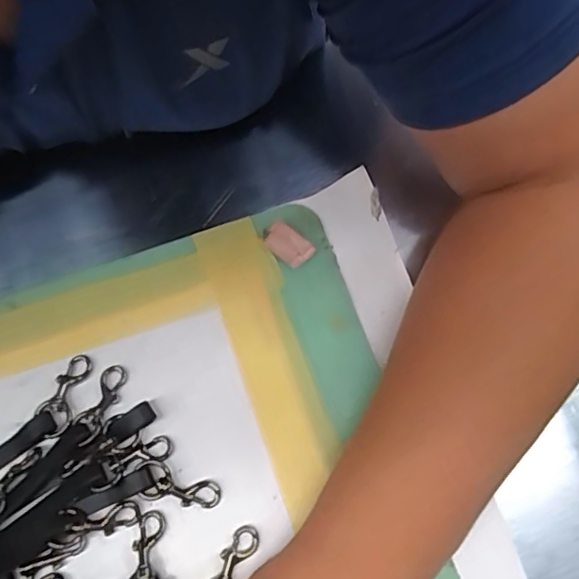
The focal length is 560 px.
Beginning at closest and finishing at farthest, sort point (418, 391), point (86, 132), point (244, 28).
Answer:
point (244, 28) < point (418, 391) < point (86, 132)

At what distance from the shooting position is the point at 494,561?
12.15 inches

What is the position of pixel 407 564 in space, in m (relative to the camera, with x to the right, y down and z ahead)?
(0.057, 0.133, 0.270)

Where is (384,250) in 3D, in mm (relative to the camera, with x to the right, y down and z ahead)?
(60, -25, 357)

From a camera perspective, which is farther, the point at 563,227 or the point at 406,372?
the point at 406,372

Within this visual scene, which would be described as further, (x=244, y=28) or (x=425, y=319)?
(x=425, y=319)

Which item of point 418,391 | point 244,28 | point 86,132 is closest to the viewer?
point 244,28

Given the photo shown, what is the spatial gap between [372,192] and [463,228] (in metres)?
0.070

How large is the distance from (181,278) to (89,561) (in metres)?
0.173

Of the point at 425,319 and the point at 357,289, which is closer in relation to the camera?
the point at 425,319

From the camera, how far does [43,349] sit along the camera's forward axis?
340 mm

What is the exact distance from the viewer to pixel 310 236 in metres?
0.364

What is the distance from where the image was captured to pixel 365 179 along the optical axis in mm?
358

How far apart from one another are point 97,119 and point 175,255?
3.70 inches

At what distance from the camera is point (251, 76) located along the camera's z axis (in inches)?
11.98

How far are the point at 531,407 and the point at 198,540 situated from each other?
19.6 cm

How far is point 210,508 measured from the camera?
0.323 m

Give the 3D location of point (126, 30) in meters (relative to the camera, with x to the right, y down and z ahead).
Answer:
(-0.076, -0.121, 0.261)

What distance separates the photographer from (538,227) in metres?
0.283

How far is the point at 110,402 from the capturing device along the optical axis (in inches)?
13.34

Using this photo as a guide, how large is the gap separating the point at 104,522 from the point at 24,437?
0.071 m

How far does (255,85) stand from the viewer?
1.038 ft

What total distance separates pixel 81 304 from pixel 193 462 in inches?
4.77
